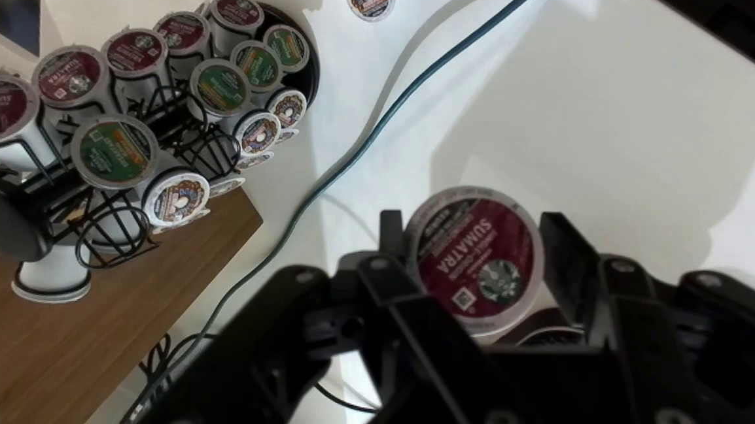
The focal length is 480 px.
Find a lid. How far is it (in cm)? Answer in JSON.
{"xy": [475, 258], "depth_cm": 14.5}
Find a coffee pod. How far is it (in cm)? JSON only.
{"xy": [2, 106], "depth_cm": 27.4}
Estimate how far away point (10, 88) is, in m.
0.280
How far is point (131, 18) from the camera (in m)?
0.572
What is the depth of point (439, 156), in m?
0.556
